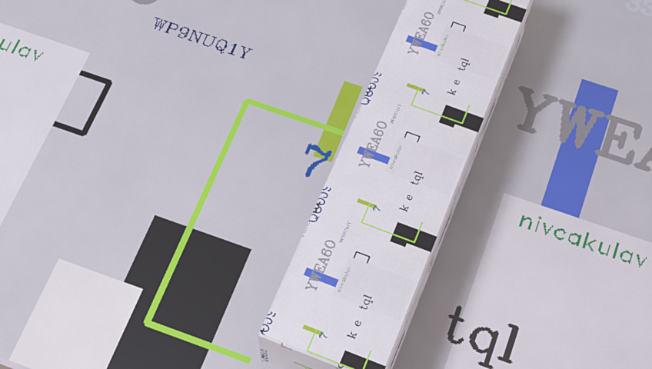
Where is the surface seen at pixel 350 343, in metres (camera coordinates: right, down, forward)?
(0.008, 0.054, 0.416)

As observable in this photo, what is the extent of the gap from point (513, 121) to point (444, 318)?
0.293 feet

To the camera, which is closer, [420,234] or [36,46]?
[420,234]

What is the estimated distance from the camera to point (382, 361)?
0.413m

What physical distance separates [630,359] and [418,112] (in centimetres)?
12.1

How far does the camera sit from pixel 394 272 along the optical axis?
426mm

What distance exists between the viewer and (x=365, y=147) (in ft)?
1.463

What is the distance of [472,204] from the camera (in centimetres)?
48.2

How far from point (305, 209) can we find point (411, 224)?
0.199ft

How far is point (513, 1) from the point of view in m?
0.472

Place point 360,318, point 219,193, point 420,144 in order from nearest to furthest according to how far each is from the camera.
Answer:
point 360,318, point 420,144, point 219,193

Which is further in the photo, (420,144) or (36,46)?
(36,46)

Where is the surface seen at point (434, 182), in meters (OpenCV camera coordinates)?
(0.039, -0.001, 0.441)

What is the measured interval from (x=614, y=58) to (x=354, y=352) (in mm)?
183

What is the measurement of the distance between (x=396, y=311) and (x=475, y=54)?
10.7 centimetres

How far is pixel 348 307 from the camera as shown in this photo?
1.381 ft

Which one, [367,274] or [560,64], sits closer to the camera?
[367,274]

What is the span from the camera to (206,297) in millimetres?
465

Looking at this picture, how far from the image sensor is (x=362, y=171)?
0.442 meters

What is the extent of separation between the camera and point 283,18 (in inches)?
20.33

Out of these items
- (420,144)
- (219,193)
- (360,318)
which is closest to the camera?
(360,318)

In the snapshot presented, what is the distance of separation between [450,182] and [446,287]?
0.049 meters

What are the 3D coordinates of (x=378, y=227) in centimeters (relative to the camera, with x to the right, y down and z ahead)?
(1.9, 1.5, 43.3)
